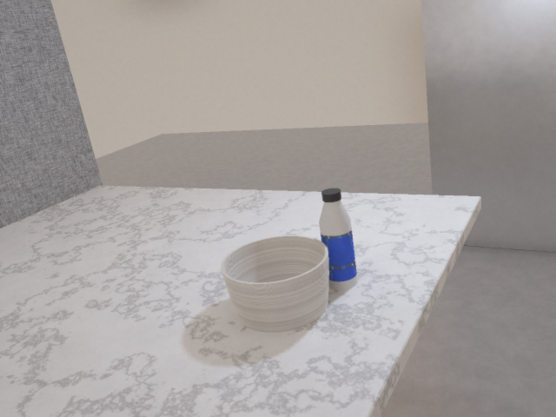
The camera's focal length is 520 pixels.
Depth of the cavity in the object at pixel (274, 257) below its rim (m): 0.082
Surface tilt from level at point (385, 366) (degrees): 0
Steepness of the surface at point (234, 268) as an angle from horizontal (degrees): 85
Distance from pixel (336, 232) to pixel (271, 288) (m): 0.150
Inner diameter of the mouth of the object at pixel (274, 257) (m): 0.155
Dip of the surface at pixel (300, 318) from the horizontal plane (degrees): 80
